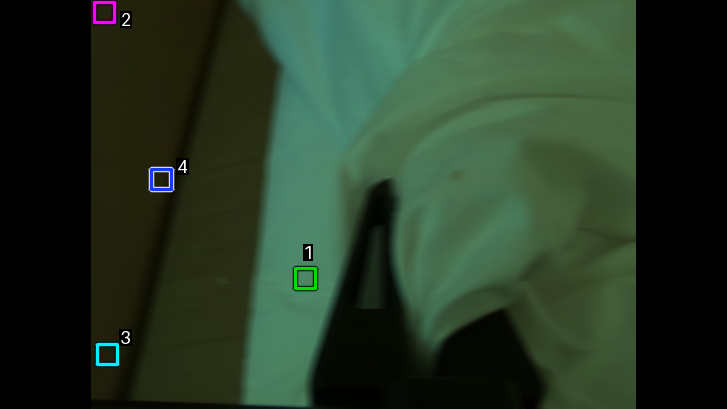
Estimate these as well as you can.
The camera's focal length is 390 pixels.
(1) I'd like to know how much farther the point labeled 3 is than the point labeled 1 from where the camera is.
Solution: 617 mm
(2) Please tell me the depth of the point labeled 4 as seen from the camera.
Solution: 1300 mm
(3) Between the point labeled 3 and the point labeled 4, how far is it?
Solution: 564 mm
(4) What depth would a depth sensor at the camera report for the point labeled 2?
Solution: 1227 mm
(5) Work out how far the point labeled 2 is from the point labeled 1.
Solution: 1328 mm
